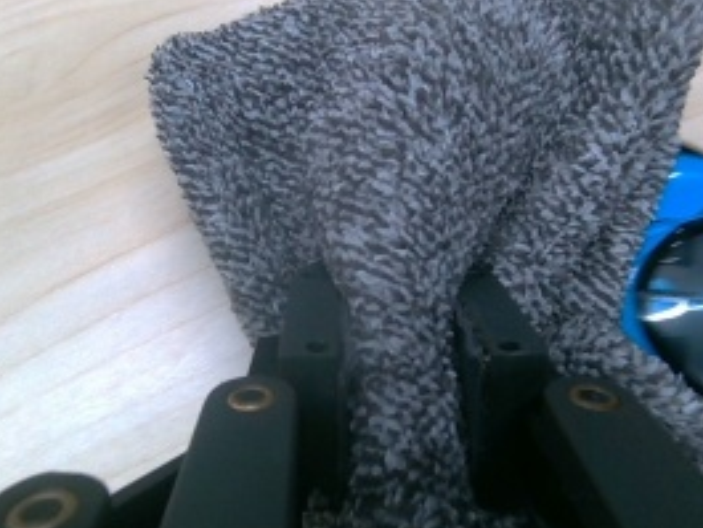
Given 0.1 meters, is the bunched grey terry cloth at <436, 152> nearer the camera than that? yes
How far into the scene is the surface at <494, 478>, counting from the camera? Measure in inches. 2.9 inches
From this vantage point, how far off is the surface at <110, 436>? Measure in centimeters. 12.1 centimeters
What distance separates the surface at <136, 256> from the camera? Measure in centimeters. 13.1 centimeters
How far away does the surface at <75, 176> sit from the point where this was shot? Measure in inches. 5.3 inches
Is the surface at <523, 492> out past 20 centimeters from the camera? no
